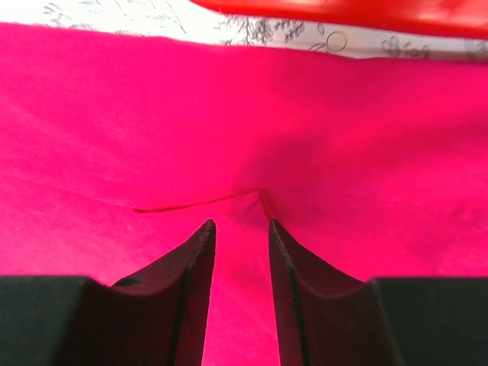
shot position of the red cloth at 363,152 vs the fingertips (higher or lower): Higher
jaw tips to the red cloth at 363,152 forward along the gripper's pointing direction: 2.8cm
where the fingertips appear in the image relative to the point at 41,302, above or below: Above
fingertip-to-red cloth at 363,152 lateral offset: Right by 6.1cm
